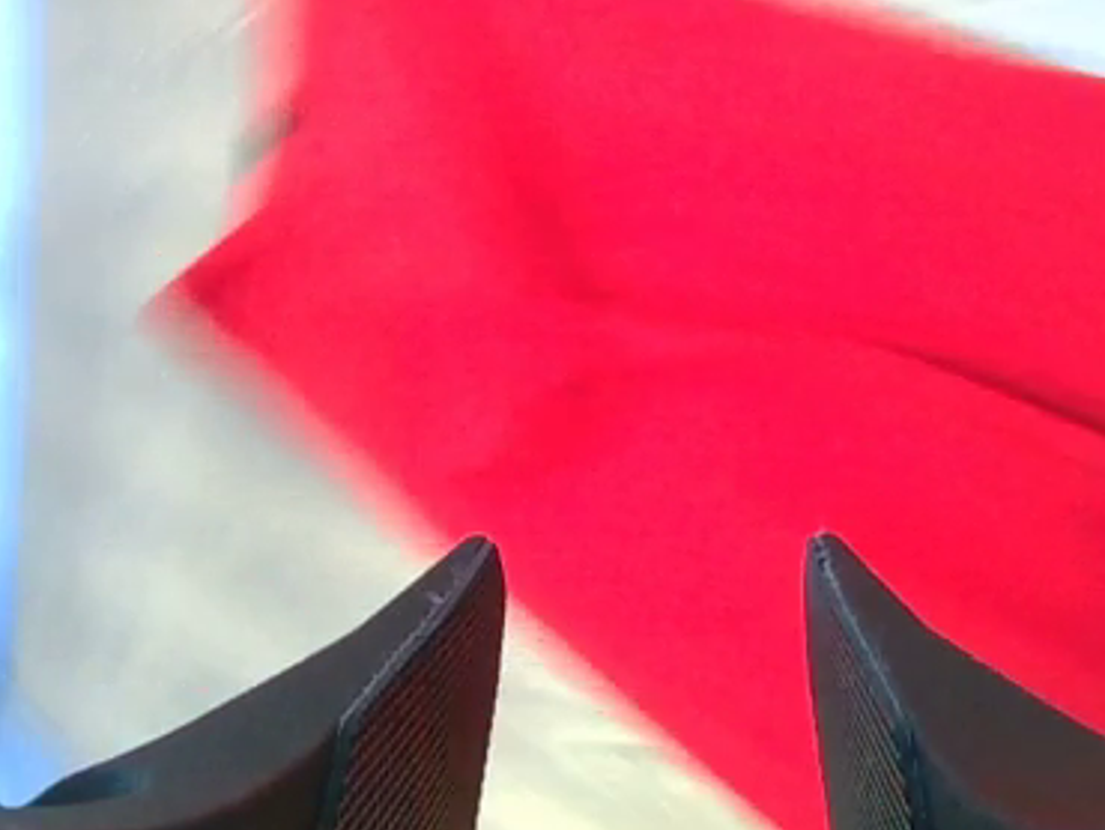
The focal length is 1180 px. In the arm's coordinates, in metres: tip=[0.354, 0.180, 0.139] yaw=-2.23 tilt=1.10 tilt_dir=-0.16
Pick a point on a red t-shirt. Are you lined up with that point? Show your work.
Red t-shirt: pixel (990, 401)
Where the gripper would land if lowered straight down: (1085, 507)
Gap right in the picture ≈ -0.021 m
Gap up in the picture ≈ 0.022 m
Picture right, in the arm's axes = (cos(yaw), sin(yaw)) = (cos(-2.23), sin(-2.23)) = (-0.612, -0.790)
Picture up, in the arm's axes = (-sin(yaw), cos(yaw)) = (0.790, -0.612)
Move = gap right * picture right + gap up * picture up = -0.021 * (-0.612, -0.790) + 0.022 * (0.790, -0.612) = (0.030, 0.003) m
Target = tip + move = (0.354, 0.180) + (0.030, 0.003) = (0.384, 0.183) m
Length of the move = sqrt(0.030^2 + 0.003^2) = 0.030 m
Lined up (within 0.02 m)? 0.030 >= 0.02, so no
